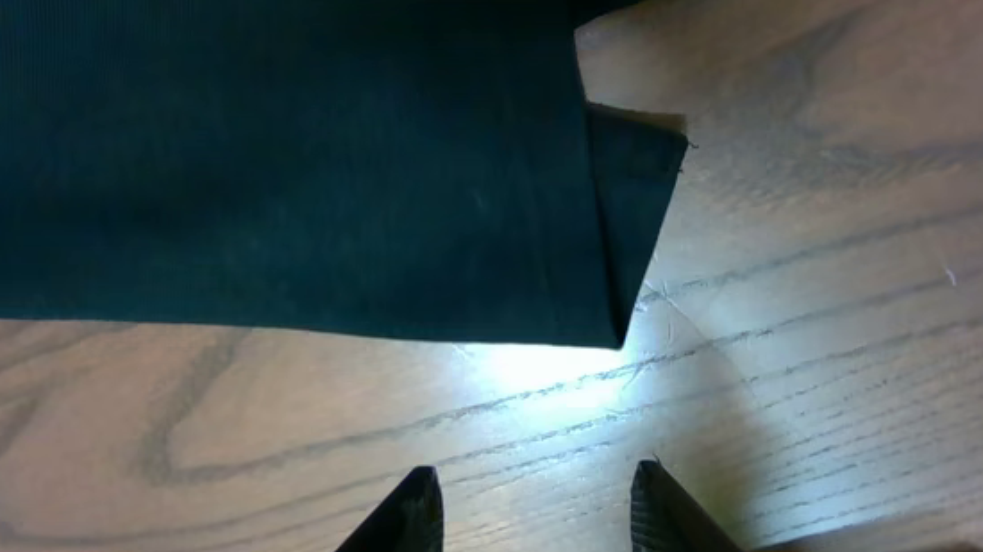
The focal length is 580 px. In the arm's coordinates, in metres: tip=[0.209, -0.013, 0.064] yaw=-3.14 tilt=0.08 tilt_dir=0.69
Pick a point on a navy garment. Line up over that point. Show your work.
Navy garment: pixel (310, 154)
Where the gripper would land: (550, 295)
Offset right in the picture: about -0.062 m
Offset up in the picture: about 0.038 m
Picture right, in the arm's axes = (cos(yaw), sin(yaw)) = (cos(-3.14), sin(-3.14)) = (-1.000, -0.002)
Picture up, in the arm's axes = (-sin(yaw), cos(yaw)) = (0.002, -1.000)
Move = offset right * picture right + offset up * picture up = -0.062 * (-1.000, -0.002) + 0.038 * (0.002, -1.000) = (0.062, -0.038) m
New position = tip + move = (0.209, -0.013) + (0.062, -0.038) = (0.271, -0.051) m
Length of the move = sqrt(0.062^2 + (-0.038)^2) = 0.073 m
Lined up already (within 0.02 m)? 0.073 >= 0.02, so no
